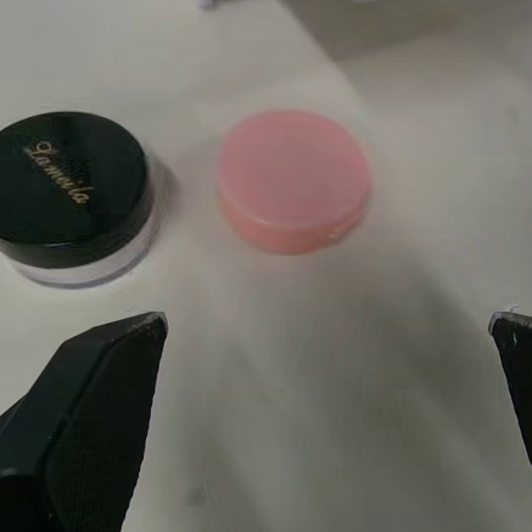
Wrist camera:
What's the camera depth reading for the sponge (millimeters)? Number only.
172
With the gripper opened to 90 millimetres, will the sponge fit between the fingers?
Yes.
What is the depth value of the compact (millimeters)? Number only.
147
